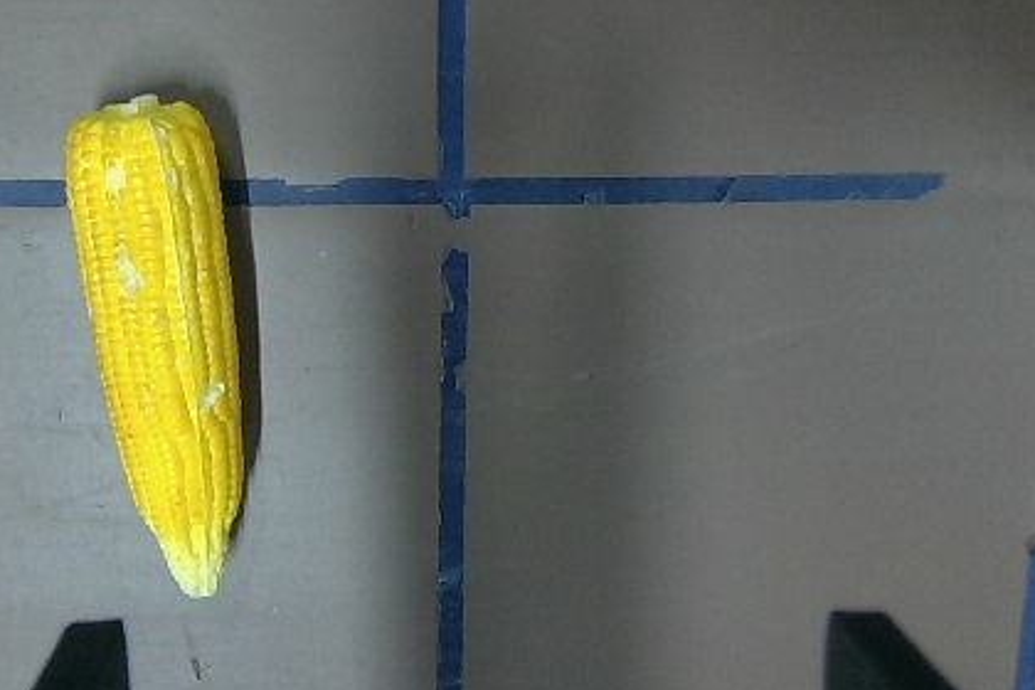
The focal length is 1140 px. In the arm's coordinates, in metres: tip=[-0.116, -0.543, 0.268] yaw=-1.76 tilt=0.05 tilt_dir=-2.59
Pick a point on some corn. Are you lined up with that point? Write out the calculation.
Corn: pixel (144, 205)
Where the gripper would land: (391, 277)
Offset right in the image ≈ -0.082 m
Offset up in the image ≈ 0.036 m
Image right, in the arm's axes = (cos(yaw), sin(yaw)) = (cos(-1.76), sin(-1.76)) = (-0.188, -0.982)
Image up, in the arm's axes = (-sin(yaw), cos(yaw)) = (0.982, -0.188)
Move = offset right × image right + offset up × image up = -0.082 × (-0.188, -0.982) + 0.036 × (0.982, -0.188) = (0.051, 0.074) m
New position = tip + move = (-0.116, -0.543) + (0.051, 0.074) = (-0.065, -0.469) m
Length of the move = √(0.051² + 0.074²) = 0.090 m
Lined up (within 0.02 m)? 0.090 ≥ 0.02, so no
